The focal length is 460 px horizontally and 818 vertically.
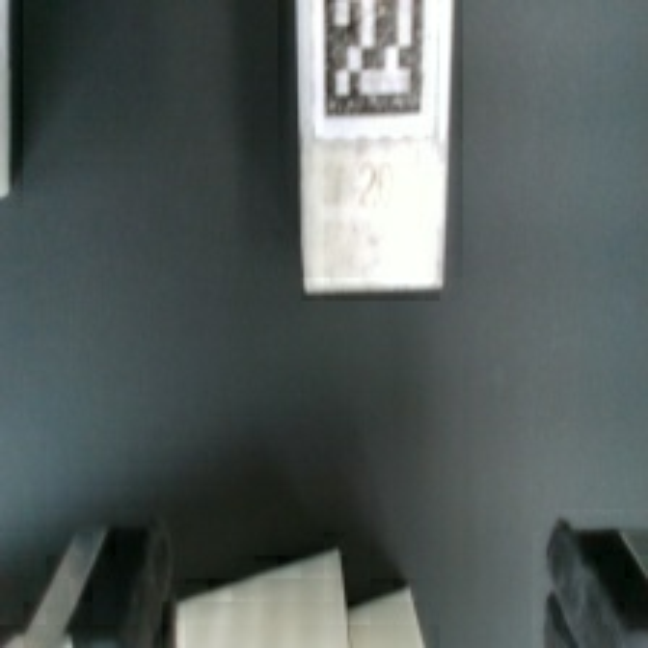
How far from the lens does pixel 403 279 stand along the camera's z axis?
96 mm

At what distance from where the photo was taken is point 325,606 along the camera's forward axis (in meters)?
0.127

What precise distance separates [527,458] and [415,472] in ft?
0.116

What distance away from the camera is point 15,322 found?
0.121 m

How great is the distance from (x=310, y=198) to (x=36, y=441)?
91 mm

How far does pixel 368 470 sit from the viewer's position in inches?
5.40

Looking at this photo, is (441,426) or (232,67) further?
(441,426)

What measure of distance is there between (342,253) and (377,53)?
0.075ft

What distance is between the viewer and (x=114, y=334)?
0.124 meters

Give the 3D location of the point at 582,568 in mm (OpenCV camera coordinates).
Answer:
(41, 23, 74)

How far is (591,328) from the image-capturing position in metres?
0.137

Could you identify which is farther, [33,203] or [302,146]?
[33,203]

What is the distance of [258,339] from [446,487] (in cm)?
6.3

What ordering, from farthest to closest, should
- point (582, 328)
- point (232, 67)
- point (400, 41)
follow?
point (582, 328) > point (232, 67) > point (400, 41)

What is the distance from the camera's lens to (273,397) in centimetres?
13.1

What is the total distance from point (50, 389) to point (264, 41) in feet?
0.257

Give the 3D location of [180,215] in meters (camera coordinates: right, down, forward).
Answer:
(-0.039, -0.015, 0.121)

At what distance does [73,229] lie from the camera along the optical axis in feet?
0.390

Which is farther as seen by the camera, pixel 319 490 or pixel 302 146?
pixel 319 490

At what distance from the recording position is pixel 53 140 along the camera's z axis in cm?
11.5

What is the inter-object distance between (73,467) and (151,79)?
0.213 ft

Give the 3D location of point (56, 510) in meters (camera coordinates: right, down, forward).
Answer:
(-0.077, 0.031, 0.130)

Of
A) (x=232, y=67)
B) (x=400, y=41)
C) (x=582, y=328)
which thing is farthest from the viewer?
(x=582, y=328)
